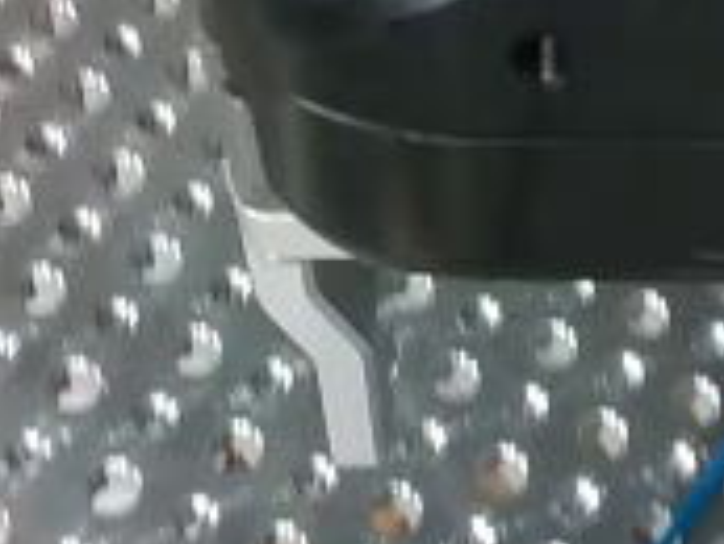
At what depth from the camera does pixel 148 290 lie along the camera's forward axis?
8.97 inches

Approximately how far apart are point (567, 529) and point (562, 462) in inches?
0.49

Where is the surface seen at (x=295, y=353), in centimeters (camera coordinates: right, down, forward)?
(-1.2, 1.4, 22.3)

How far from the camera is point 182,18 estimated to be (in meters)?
0.264

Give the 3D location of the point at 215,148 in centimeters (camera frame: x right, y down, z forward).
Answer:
(-2.7, -2.3, 24.8)

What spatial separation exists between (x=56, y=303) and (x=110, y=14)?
0.221 ft

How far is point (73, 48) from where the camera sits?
0.844ft

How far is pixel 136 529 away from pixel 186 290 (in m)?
0.045

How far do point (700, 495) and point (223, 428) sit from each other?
82mm

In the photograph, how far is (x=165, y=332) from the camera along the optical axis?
22.4 cm

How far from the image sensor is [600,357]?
22.9 cm

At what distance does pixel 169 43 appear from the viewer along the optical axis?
0.260 meters

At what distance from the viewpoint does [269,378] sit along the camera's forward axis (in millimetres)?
221

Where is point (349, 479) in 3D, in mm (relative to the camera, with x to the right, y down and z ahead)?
(-2, 34, 211)

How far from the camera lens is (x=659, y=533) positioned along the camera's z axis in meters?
0.210

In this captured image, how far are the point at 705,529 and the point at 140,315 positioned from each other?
4.09 inches

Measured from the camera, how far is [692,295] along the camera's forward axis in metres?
0.238
